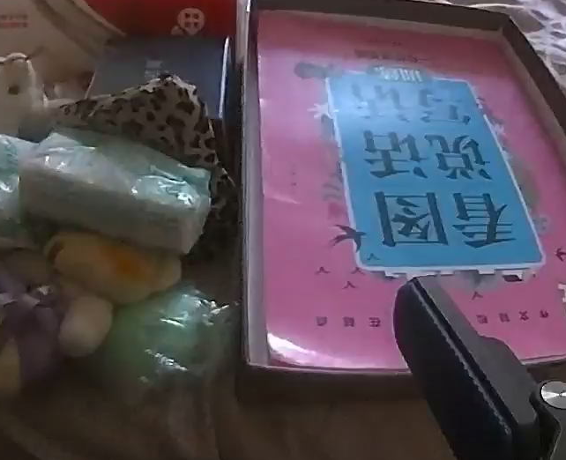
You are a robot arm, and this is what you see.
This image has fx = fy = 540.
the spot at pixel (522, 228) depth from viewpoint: 30.4 centimetres
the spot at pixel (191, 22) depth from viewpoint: 30.1 centimetres
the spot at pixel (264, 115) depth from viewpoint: 33.9 centimetres
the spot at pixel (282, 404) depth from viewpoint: 23.3 centimetres
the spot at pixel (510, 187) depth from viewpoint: 32.4 centimetres
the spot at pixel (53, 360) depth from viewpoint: 20.0 centimetres
